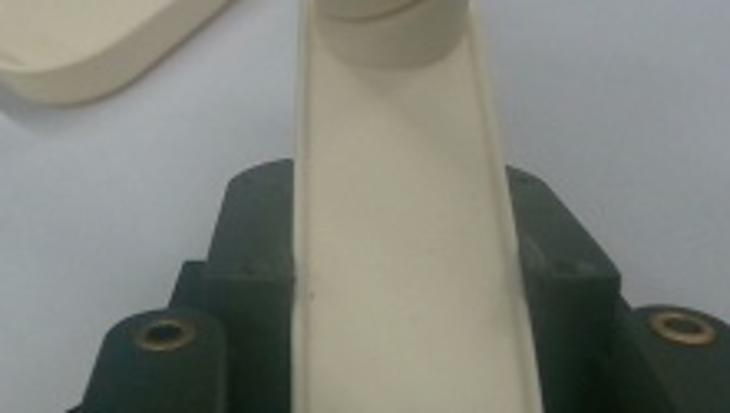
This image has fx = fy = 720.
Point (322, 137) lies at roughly 0.094 m from the camera.
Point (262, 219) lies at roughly 0.091 m from the camera.
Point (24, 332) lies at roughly 0.188 m from the camera.
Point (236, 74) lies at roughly 0.243 m from the camera.
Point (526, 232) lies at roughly 0.087 m from the camera.
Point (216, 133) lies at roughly 0.226 m from the camera.
